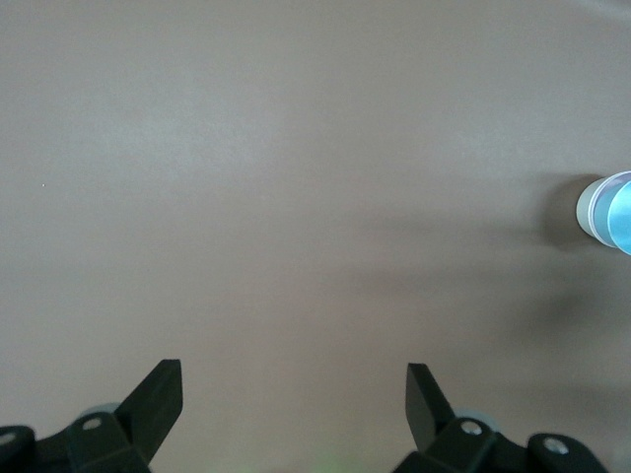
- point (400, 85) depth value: 0.59 m
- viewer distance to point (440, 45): 0.58 m
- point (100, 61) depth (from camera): 0.57 m
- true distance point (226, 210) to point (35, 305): 0.36 m
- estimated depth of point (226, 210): 0.61 m
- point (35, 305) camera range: 0.62 m
